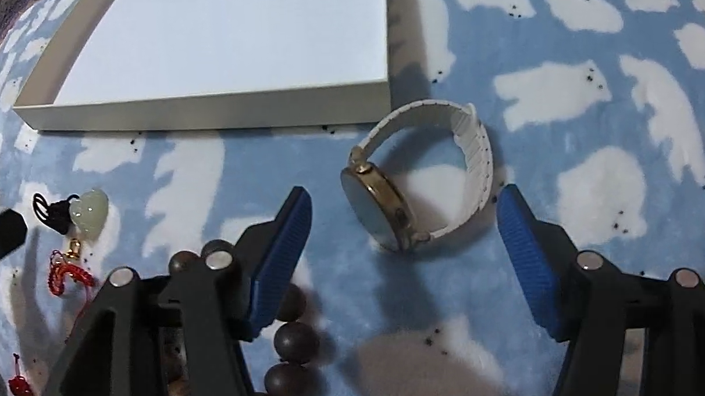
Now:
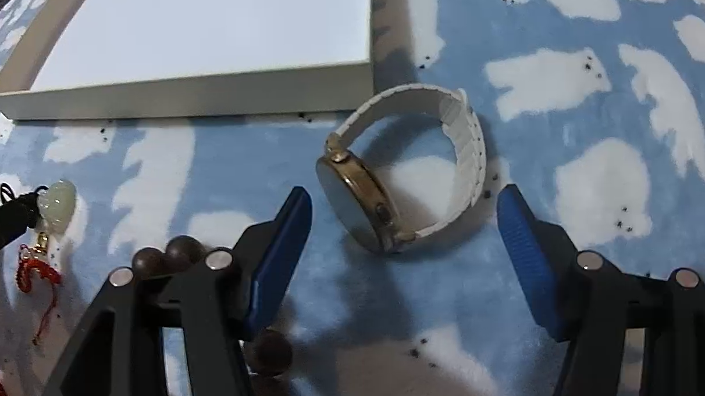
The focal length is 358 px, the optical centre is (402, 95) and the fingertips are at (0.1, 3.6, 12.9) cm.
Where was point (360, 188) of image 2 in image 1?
[381, 195]
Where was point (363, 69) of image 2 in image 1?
[381, 86]
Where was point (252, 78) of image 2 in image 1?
[279, 95]
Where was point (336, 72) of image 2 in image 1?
[356, 90]
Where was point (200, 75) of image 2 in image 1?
[227, 93]
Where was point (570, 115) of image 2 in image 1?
[571, 125]
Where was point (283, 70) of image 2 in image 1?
[307, 88]
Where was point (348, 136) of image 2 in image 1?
[369, 148]
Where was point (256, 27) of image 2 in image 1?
[277, 43]
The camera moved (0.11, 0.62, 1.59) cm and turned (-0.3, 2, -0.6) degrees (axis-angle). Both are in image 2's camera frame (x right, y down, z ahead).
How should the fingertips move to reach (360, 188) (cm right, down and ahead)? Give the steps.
Match in image 1: (381, 195)
Lens distortion: small
Corrected for the turn = (381, 195) rotated by (0.3, -2, 0.6) degrees = (367, 193)
Parallax in x = 367 - 360 = 7 px, too small to triangulate
Depth by eye ≈ 11.3 cm
Right of the camera = (x - centre x) × depth / focal length = (360 - 402) × 11.3 / 358 = -1.3 cm
Down from the camera = (y - centre y) × depth / focal length = (188 - 95) × 11.3 / 358 = 2.9 cm
From the fingertips = (right, down, depth) - fingertips = (-1.3, 2.9, 11.3) - (0.1, 3.6, 12.9) = (-1.4, -0.7, -1.6) cm
Is that point where the fingertips would close? maybe
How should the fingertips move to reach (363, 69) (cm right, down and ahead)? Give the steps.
Match in image 1: (381, 86)
Lens distortion: small
Corrected for the turn = (381, 86) rotated by (0.3, -2, 0.6) degrees = (369, 84)
Parallax in y = 84 - 69 = 15 px
Pixels from centre = 84 - 95 = -11 px
Depth = (focal length × move down - pixels from centre × move ahead) / parallax = (358 × 0.62 - (-11) × 1.59) / 15 = (221.96 - (-17.49)) / 15 = 239.45 / 15 = 16.0 cm
Right of the camera = (x - centre x) × depth / focal length = (363 - 402) × 16.0 / 358 = -1.7 cm
Down from the camera = (y - centre y) × depth / focal length = (69 - 95) × 16.0 / 358 = -1.2 cm
From the fingertips = (right, down, depth) - fingertips = (-1.7, -1.2, 16.0) - (0.1, 3.6, 12.9) = (-1.8, -4.8, 3.1) cm
Is that point where the fingertips would close? no
